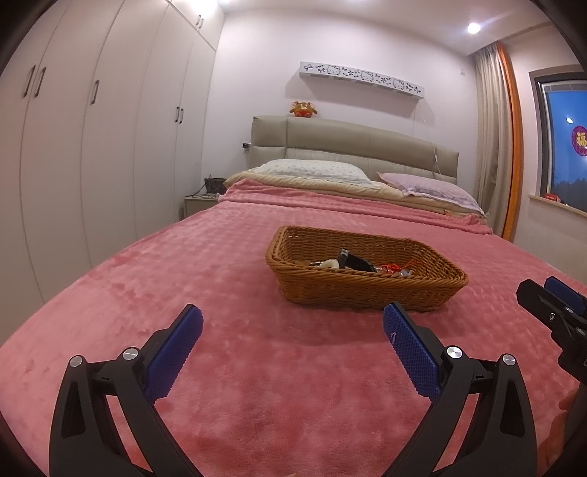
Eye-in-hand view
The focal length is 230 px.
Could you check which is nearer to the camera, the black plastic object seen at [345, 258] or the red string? The black plastic object.
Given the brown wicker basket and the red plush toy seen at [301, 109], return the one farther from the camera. The red plush toy.
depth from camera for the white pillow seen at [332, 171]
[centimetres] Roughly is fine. 125cm.
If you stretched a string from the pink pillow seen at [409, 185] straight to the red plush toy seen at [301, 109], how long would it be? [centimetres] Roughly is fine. 110cm.
